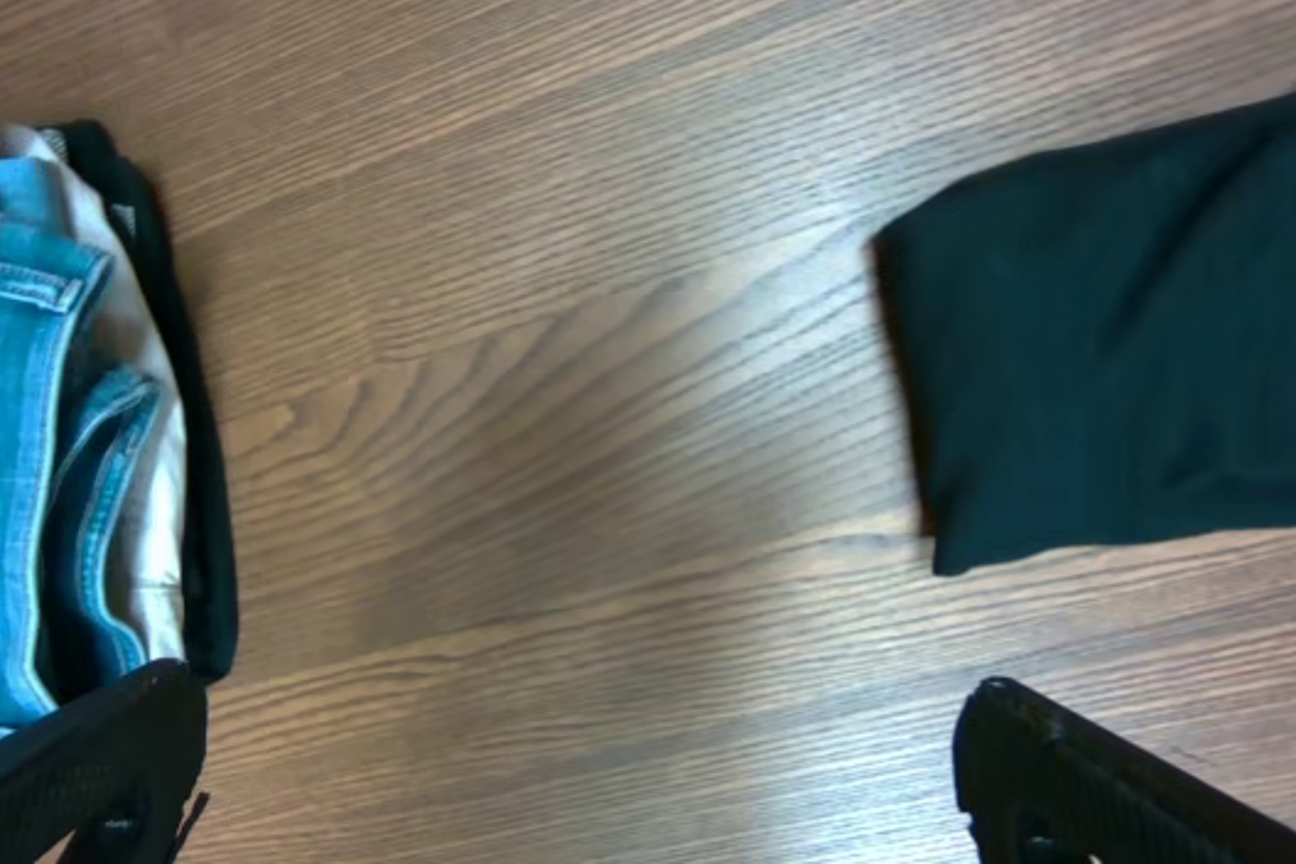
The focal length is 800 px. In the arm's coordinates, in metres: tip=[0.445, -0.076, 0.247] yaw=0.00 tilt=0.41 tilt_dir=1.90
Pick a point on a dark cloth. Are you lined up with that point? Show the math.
Dark cloth: pixel (1127, 278)
Going straight down, the gripper lands at: (666, 465)
Error right in the image: about 0.179 m
Error up in the image: about 0.079 m
Image right, in the arm's axes = (cos(yaw), sin(yaw)) = (cos(0.00), sin(0.00)) = (1.000, 0.000)
Image up, in the arm's axes = (-sin(yaw), cos(yaw)) = (0.000, 1.000)
Move = error right * image right + error up * image up = 0.179 * (1.000, 0.000) + 0.079 * (0.000, 1.000) = (0.179, 0.079) m
Target = tip + move = (0.445, -0.076) + (0.179, 0.079) = (0.624, 0.003) m
Distance to move = sqrt(0.179^2 + 0.079^2) = 0.196 m
Lined up (within 0.02 m)? 0.196 >= 0.02, so no
